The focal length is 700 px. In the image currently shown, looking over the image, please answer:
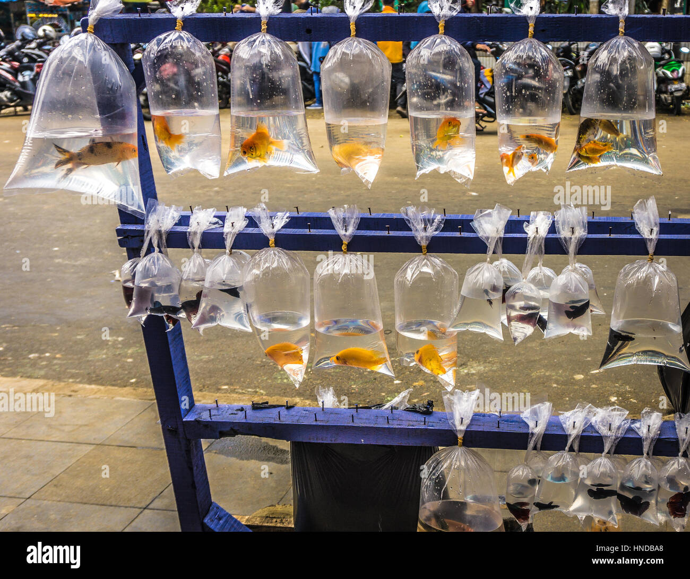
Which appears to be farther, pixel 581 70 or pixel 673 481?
pixel 581 70

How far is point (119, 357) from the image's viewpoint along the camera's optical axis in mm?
4164

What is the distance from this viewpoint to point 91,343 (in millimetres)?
4340

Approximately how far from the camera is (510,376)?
3785 millimetres

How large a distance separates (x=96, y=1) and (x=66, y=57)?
21cm

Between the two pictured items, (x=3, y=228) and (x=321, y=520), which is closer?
(x=321, y=520)

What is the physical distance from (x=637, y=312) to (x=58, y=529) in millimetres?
2169

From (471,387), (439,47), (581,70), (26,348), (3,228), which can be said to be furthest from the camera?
(581,70)

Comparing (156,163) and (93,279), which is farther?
(156,163)

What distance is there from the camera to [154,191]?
207 centimetres

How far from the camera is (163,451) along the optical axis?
10.5 feet

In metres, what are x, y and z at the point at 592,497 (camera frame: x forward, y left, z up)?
(1.92, -0.68, -0.57)

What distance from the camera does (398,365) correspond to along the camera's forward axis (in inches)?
152

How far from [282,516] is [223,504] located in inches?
12.1

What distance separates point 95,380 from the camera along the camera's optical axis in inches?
153

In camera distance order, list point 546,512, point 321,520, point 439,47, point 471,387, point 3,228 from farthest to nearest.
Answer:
point 3,228 > point 471,387 > point 546,512 > point 321,520 > point 439,47

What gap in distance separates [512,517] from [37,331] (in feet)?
10.9

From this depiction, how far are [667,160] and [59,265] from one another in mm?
6549

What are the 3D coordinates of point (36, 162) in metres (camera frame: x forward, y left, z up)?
(1.61, 0.71, 0.29)

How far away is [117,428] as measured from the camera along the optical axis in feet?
11.1

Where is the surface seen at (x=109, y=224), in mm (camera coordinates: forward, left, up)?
(6652, 2249, 617)

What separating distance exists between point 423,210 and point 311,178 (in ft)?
20.2

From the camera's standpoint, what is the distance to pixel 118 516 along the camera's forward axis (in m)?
2.70
